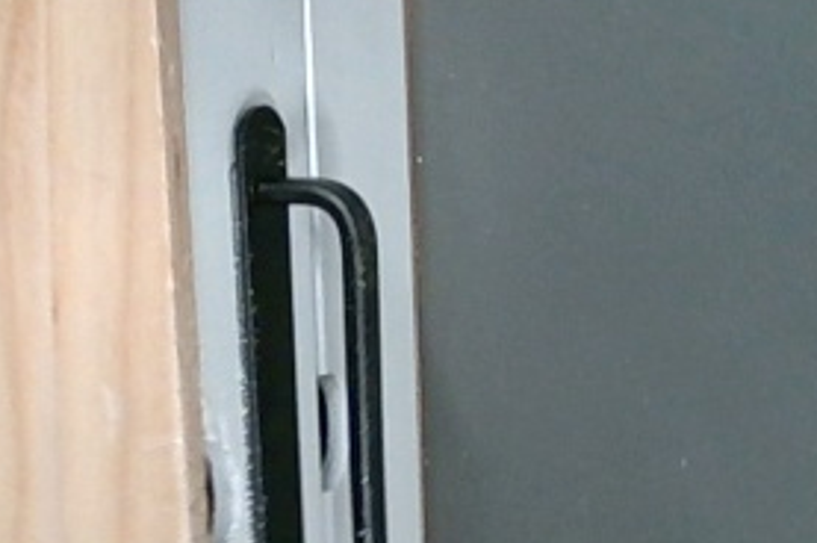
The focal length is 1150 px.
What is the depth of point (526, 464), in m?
0.48
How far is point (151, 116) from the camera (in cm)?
27.6
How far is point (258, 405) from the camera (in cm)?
32.8
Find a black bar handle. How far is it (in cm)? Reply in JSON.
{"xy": [269, 190], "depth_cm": 32.1}
